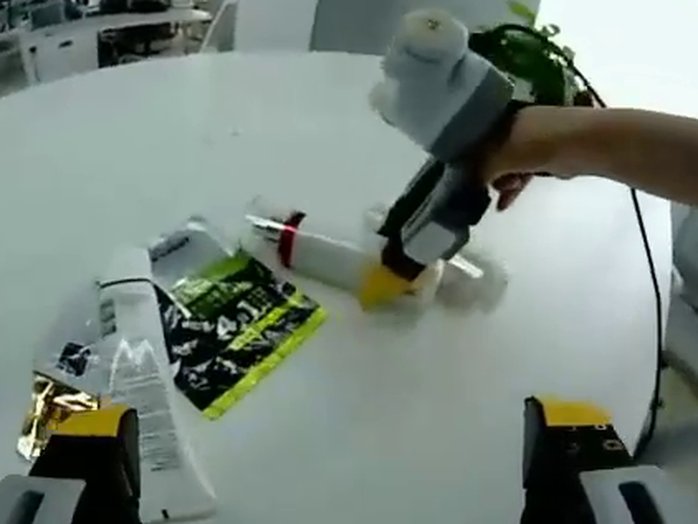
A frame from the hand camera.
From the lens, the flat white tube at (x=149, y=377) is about seventeen centimetres away.
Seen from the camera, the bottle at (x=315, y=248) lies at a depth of twenty-seven centimetres.
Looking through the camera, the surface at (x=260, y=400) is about twenty centimetres away.
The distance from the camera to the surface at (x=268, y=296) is twenty-six centimetres.
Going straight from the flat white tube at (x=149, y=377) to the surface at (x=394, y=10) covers three hundred twenty-nine centimetres.
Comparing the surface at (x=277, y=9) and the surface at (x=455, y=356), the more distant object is the surface at (x=277, y=9).
